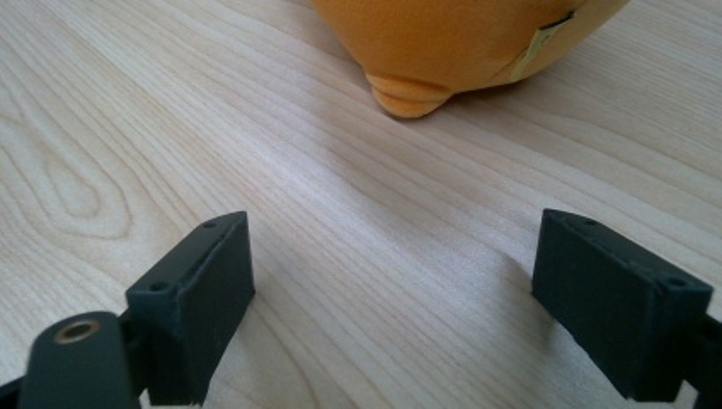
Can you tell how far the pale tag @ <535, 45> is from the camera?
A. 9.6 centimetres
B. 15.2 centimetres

A

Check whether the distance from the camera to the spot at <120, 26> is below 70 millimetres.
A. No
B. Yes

A

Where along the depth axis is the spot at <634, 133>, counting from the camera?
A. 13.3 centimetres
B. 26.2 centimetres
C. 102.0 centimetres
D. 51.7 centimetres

A

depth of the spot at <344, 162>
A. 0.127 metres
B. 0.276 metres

A

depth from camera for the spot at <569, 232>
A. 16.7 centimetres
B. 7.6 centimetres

B

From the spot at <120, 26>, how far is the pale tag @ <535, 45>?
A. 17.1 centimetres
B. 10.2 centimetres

A

